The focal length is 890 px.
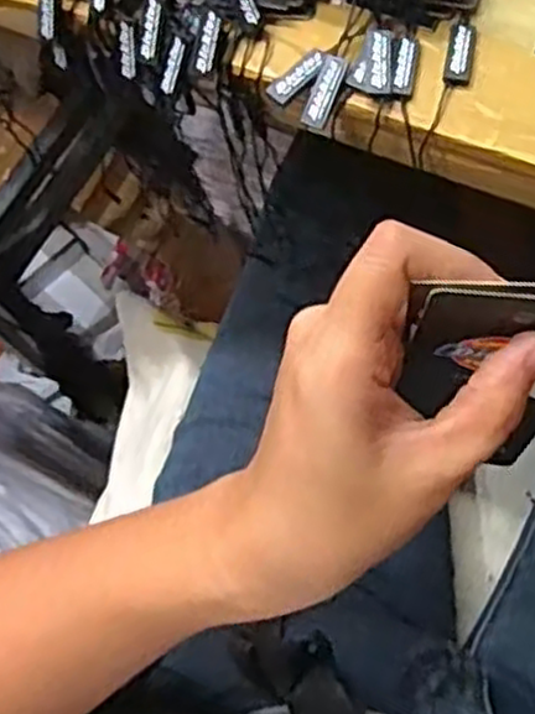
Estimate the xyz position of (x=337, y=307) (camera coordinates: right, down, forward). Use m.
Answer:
(0.018, -0.013, 0.223)

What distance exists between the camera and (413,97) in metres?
0.320

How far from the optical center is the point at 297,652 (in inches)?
15.58

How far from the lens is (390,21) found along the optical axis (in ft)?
1.080

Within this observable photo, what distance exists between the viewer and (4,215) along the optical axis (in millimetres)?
958

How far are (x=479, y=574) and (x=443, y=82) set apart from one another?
313mm

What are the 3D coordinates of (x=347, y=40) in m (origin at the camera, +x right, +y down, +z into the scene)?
(0.030, -0.120, 0.322)

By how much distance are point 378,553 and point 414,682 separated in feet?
0.631

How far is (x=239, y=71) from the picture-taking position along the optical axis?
0.336m

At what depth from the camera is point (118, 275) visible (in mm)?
1137

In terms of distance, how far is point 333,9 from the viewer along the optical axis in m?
0.342

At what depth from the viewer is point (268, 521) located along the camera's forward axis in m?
0.253

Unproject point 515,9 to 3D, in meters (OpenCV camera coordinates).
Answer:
(0.098, -0.137, 0.330)

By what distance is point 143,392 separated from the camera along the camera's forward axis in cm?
59.3
